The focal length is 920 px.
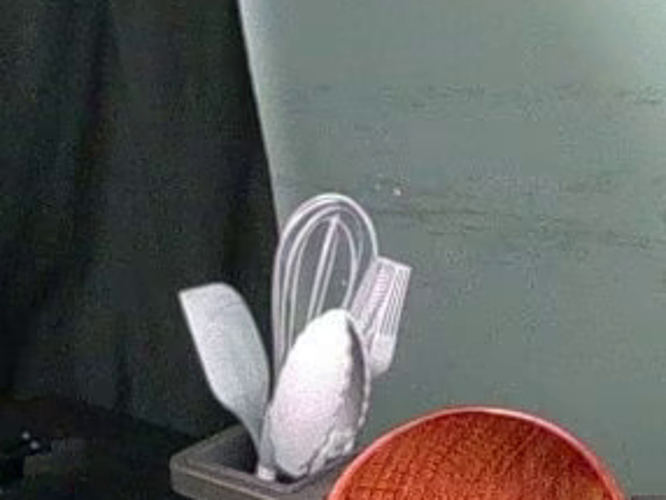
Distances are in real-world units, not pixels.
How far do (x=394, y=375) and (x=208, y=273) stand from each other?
0.799 feet

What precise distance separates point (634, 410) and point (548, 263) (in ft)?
0.540

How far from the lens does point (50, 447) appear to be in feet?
1.768

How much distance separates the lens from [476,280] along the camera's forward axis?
966mm

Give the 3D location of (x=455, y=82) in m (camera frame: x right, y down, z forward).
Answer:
(0.126, -0.172, 0.927)

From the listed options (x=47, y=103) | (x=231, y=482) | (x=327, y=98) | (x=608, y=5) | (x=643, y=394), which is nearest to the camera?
(x=231, y=482)

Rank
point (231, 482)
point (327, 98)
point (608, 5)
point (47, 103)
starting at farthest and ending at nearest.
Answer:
point (327, 98)
point (47, 103)
point (608, 5)
point (231, 482)

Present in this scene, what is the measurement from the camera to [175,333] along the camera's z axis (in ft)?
3.507

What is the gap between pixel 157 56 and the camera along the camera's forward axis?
101.5cm

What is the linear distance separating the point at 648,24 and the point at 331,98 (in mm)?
379

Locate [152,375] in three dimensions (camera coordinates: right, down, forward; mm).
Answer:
(-202, 141, 1069)

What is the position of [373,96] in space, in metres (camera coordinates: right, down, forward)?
(0.046, -0.169, 0.998)

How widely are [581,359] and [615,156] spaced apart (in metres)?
0.210

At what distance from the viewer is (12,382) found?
0.986m

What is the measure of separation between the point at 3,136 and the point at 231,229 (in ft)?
0.840

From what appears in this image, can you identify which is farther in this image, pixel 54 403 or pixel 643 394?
pixel 54 403

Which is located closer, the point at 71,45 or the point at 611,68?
the point at 611,68

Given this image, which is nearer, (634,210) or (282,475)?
(282,475)

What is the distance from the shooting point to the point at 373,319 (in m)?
0.392

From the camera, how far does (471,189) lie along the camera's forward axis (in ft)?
3.101

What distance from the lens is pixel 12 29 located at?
3.031 ft

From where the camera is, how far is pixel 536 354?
94.0 centimetres

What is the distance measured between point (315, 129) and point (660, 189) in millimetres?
413
